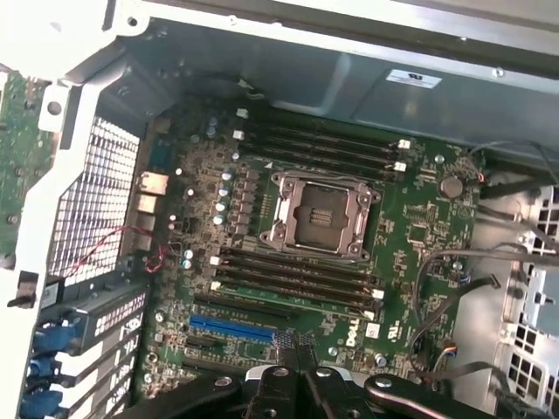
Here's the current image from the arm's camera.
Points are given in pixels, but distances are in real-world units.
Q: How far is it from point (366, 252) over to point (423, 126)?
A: Around 4.8 inches.
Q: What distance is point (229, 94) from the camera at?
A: Around 12.2 inches.
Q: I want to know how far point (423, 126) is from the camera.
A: Around 11.7 inches.
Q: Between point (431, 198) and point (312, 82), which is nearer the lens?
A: Point (312, 82).
